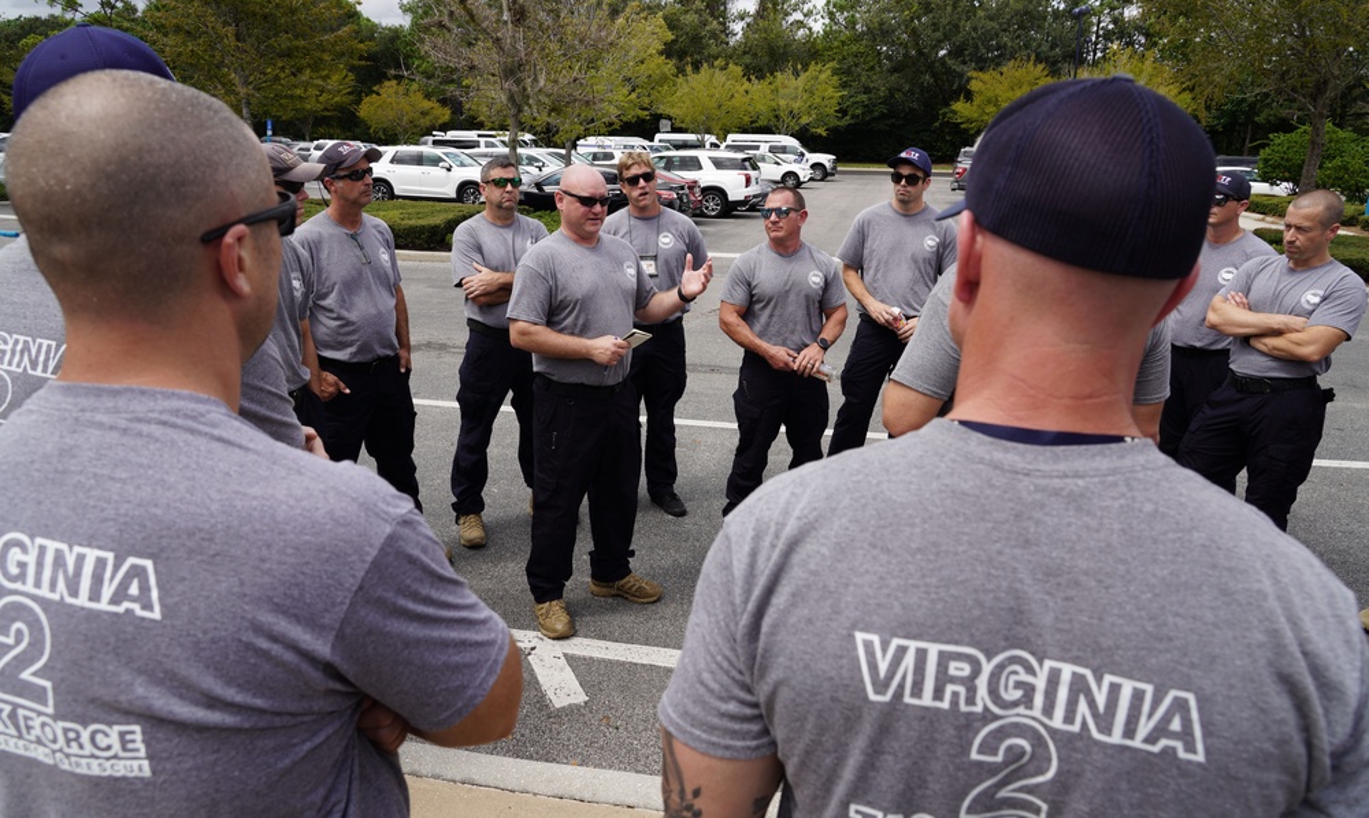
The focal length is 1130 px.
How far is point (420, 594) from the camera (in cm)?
167.0
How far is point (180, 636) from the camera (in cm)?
156.2
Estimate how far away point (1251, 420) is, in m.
4.61
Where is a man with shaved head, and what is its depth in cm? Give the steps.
Location: (586, 394)
Edges: (574, 632), (590, 168)
Size in the image = sqrt((590 - 574)^2 + (632 - 168)^2) = 464 px
Real size ≈ 183.6 cm
Depth = focal length * real size / size in the image = 1130 * 183.6 / 464 = 447.1 cm
